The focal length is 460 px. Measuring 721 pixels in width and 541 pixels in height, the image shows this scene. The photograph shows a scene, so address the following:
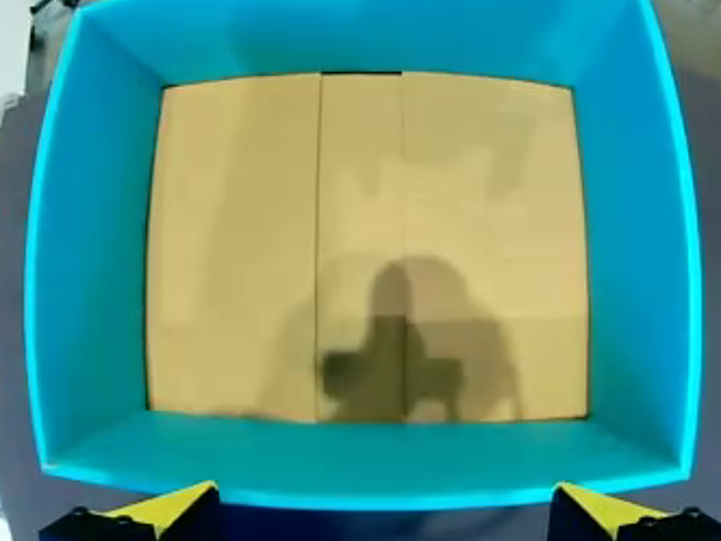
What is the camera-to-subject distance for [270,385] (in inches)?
13.30

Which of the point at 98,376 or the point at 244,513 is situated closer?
the point at 98,376

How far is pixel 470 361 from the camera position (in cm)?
33.1

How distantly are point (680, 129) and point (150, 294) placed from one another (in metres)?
0.391

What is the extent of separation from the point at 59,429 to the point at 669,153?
0.391m

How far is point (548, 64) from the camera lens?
315 mm

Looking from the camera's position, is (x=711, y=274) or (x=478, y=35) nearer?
(x=478, y=35)

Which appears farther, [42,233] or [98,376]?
[98,376]

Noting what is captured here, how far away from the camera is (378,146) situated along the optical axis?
1.148 feet

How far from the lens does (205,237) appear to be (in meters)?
0.351

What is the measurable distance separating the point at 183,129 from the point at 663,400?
1.328ft

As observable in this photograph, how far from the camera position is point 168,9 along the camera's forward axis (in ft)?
0.848

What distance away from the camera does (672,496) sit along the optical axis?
0.310 metres

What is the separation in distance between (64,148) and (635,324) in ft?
1.253

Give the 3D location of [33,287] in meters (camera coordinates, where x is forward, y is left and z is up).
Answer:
(0.217, 0.190, -0.005)

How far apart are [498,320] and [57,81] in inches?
13.98

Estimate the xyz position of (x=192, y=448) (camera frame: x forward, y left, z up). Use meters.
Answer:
(0.255, 0.106, -0.107)

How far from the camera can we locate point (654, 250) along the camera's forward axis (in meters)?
0.233

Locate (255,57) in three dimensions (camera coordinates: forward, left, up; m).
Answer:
(0.333, 0.085, 0.171)

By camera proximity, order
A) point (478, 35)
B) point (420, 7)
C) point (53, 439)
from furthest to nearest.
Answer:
point (478, 35) > point (420, 7) > point (53, 439)

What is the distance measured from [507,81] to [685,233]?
0.208 m

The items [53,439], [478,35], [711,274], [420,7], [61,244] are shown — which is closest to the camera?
[53,439]

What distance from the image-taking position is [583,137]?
33.4 cm
